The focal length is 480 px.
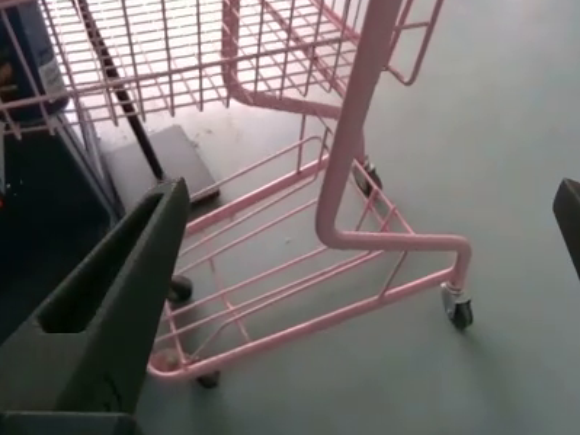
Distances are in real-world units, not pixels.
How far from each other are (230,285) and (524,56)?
3.890ft

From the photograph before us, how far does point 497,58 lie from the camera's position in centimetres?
146.7

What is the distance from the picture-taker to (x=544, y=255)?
3.325ft

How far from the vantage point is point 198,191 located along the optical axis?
1211 mm

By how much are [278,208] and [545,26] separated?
119.8 centimetres

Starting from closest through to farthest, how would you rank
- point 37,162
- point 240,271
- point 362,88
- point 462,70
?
point 362,88, point 37,162, point 240,271, point 462,70

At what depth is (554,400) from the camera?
32.17 inches

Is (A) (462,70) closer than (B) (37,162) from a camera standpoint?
No

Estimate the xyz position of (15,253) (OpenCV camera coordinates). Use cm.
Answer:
(-51.6, 6.9, 95.2)

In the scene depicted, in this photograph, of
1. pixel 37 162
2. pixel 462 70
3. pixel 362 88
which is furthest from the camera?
pixel 462 70

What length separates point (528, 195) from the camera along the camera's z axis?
112.1cm

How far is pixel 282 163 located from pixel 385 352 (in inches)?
22.54

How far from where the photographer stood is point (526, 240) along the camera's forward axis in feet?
3.412

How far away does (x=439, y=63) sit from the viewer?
4.844 ft

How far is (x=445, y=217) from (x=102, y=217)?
745 mm

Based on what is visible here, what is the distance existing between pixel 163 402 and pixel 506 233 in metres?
0.798

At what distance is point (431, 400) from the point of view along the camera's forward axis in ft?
2.769

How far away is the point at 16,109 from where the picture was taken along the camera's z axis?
0.418 m

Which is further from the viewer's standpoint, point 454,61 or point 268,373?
point 454,61

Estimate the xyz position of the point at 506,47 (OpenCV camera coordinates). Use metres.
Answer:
(0.711, -0.559, 1.505)

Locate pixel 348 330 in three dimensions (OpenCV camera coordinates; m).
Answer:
(0.116, 0.225, 0.944)

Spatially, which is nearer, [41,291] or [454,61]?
[41,291]

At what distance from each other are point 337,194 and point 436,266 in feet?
1.817
